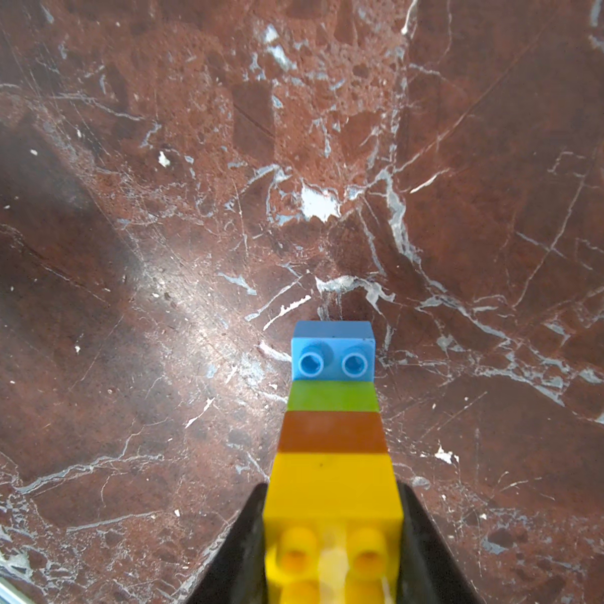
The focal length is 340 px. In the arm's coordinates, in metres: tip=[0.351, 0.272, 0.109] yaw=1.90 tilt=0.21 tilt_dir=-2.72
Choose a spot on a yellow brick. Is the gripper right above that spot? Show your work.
Yellow brick: pixel (332, 506)
Spot straight below the gripper: (331, 498)
Offset right in the picture ≈ 0.001 m
Offset up in the picture ≈ 0.011 m, ignoring height (the point only appears below the landing spot because of the viewpoint)
Picture right, in the arm's axes = (cos(yaw), sin(yaw)) = (cos(1.90), sin(1.90)) = (-0.323, 0.946)
Picture up, in the arm's axes = (-sin(yaw), cos(yaw)) = (-0.946, -0.323)
Move = offset right · picture right + offset up · picture up = 0.001 · (-0.323, 0.946) + 0.011 · (-0.946, -0.323) = (-0.011, -0.003) m
Target = tip + move = (0.351, 0.272) + (-0.011, -0.003) = (0.340, 0.269) m
Distance to move = √((-0.011)² + (-0.003)²) = 0.011 m
Lined up (within 0.02 m)? 0.011 < 0.02, so yes
